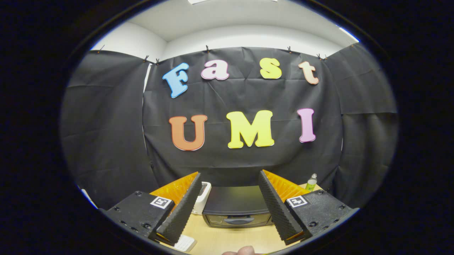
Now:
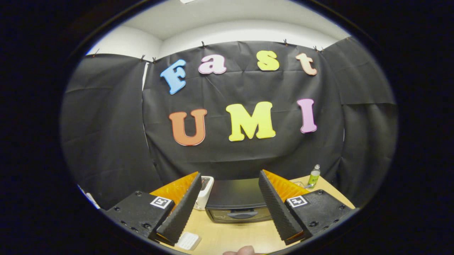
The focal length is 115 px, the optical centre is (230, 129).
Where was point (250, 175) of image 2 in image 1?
[247, 182]
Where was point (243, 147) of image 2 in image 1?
[242, 154]
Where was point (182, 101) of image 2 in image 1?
[182, 106]
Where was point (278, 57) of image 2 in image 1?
[281, 65]
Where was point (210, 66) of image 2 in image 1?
[213, 71]
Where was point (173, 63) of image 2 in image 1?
[176, 66]
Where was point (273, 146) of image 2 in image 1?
[271, 154]
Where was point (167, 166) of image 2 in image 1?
[165, 169]
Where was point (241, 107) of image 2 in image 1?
[241, 115]
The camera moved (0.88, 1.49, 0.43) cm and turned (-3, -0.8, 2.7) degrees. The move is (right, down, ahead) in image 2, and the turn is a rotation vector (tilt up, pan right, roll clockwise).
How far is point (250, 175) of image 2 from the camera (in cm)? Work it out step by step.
Match in image 1: (247, 182)
Lens distortion: too large to triangulate
Estimated depth ~ 78.3 cm
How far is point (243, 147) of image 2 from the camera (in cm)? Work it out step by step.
Match in image 1: (242, 154)
Lens distortion: too large to triangulate
Estimated depth ~ 78.9 cm
